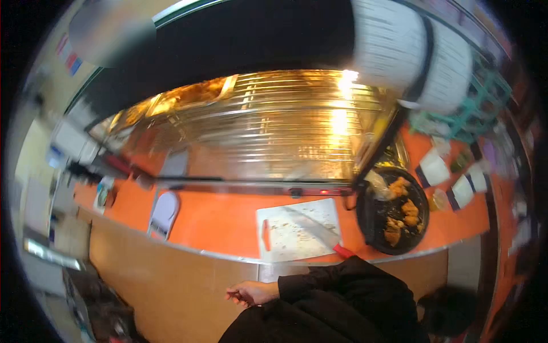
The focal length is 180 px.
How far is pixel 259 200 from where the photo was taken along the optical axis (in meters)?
0.727

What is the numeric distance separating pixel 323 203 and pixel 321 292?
1.160ft

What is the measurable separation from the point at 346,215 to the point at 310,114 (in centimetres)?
41.2

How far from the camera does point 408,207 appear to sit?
52.6 centimetres

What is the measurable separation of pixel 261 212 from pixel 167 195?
468 millimetres

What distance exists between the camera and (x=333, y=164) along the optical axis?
0.591 m

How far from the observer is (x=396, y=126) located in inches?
30.08

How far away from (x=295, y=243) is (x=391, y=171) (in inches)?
19.77

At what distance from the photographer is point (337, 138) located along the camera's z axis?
24.44 inches

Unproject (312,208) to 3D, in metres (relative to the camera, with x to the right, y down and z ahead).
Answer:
(0.134, 0.116, 0.645)

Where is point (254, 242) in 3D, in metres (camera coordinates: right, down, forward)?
(-0.101, 0.281, 0.723)

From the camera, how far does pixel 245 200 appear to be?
725mm

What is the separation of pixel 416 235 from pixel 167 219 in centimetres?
105.4

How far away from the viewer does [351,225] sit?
57.6 centimetres

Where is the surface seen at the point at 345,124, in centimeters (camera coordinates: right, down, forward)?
(26.7, -20.6, 62.9)

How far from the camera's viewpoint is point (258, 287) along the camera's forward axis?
36.0cm

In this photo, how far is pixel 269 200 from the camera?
72.5 cm

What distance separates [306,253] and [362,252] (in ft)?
0.646
